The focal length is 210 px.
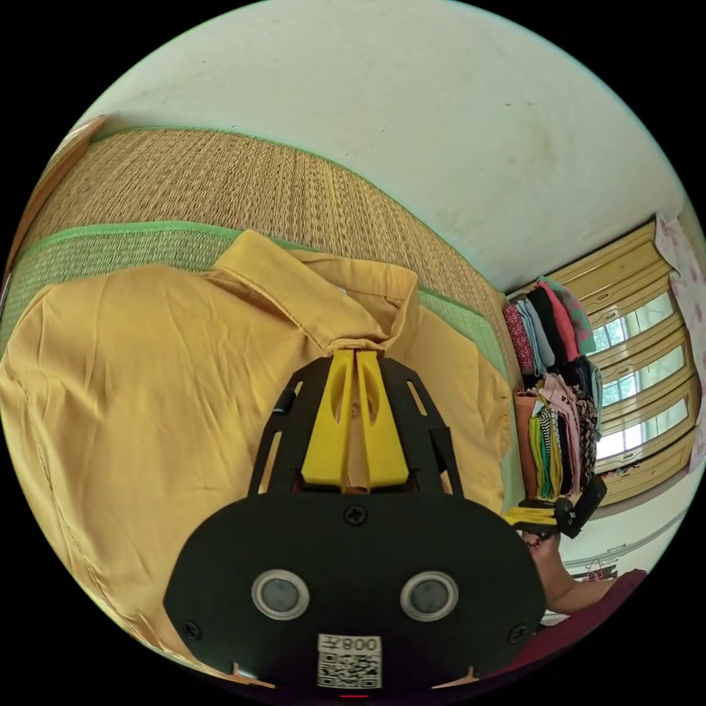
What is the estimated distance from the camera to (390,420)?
0.080m

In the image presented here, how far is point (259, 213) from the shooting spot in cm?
18.7

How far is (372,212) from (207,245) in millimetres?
303

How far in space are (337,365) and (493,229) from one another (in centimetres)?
85.3

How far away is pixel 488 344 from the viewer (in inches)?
20.87

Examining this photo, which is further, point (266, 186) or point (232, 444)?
point (266, 186)

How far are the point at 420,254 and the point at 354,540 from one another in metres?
0.468

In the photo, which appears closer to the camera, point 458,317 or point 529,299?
point 458,317

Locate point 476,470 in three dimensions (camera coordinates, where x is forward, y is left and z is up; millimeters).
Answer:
(286, -206, -189)

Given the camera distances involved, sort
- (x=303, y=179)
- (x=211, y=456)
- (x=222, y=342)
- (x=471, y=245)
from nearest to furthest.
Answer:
1. (x=211, y=456)
2. (x=222, y=342)
3. (x=303, y=179)
4. (x=471, y=245)

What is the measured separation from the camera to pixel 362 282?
0.233m

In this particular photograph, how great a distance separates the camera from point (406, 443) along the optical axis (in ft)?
0.234

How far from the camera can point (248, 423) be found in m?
0.133

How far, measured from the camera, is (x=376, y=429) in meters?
0.077

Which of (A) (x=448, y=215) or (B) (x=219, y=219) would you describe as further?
(A) (x=448, y=215)

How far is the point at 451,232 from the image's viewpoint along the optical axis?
0.576 metres

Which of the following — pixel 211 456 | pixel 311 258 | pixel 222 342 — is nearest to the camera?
pixel 211 456

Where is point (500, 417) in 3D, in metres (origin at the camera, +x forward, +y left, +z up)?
(0.417, -0.351, -0.141)

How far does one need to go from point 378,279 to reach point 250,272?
0.496ft

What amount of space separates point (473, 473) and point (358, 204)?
50.5 centimetres

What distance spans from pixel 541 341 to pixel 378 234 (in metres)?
0.938

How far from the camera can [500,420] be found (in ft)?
1.362

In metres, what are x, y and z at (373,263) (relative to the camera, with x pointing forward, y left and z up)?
(0.233, -0.021, 0.114)
